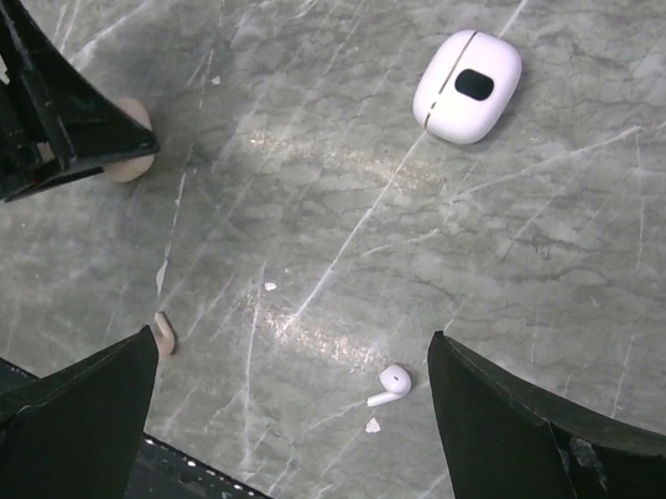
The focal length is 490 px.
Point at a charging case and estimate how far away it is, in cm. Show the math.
Position in the image: (469, 79)
Endpoints: (429, 65), (504, 107)
Size in pixels = sqrt((504 - 429)^2 + (107 - 65)^2) = 86 px
Physical size: about 4.4 cm
Distance from the camera = focal length * physical size / size in pixels = 490 * 4.4 / 86 = 25.1 cm
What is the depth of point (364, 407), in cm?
29.1
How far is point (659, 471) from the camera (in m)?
0.051
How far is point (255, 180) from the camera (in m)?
0.314
